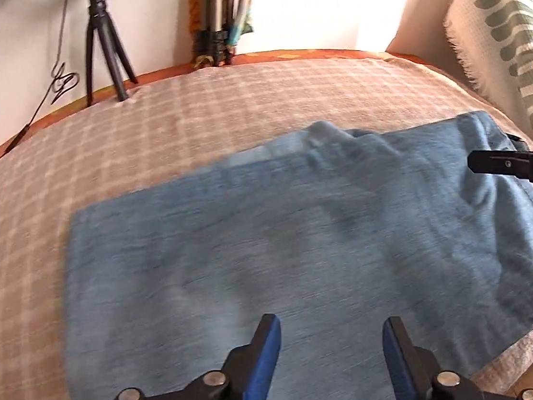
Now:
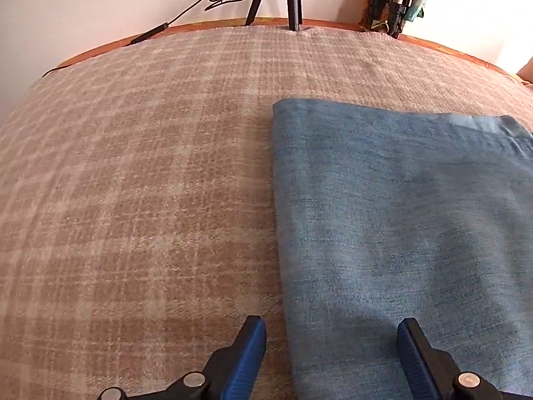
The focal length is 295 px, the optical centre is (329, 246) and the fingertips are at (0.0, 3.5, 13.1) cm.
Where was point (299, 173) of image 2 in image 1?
[71, 295]
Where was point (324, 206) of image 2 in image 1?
[82, 321]
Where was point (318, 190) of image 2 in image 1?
[79, 309]
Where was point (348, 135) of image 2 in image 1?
[109, 238]
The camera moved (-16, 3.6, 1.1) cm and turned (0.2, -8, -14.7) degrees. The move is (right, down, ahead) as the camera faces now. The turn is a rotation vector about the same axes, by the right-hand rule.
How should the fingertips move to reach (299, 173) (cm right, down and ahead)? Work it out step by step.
Match in image 1: (71, 295)
Lens distortion: too large to triangulate
Estimated depth ≈ 17.9 cm
Right of the camera = (x − centre x) × depth / focal length = (299 − 329) × 17.9 / 295 = -1.8 cm
Down from the camera = (y − centre y) × depth / focal length = (173 − 246) × 17.9 / 295 = -4.4 cm
From the fingertips = (right, down, depth) − fingertips = (-1.8, -4.4, 17.9) − (0.0, 3.5, 13.1) = (-1.8, -7.9, 4.8) cm
Would the fingertips close on that exact spot? no
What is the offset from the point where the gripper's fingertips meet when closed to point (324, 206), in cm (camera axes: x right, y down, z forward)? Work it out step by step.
Match in image 1: (82, 321)
Lens distortion: too large to triangulate
Estimated depth ≈ 16.7 cm
Right of the camera = (x − centre x) × depth / focal length = (324 − 329) × 16.7 / 295 = -0.3 cm
Down from the camera = (y − centre y) × depth / focal length = (206 − 246) × 16.7 / 295 = -2.3 cm
From the fingertips = (right, down, depth) − fingertips = (-0.3, -2.3, 16.7) − (0.0, 3.5, 13.1) = (-0.3, -5.8, 3.6) cm
Would the fingertips close on that exact spot? no
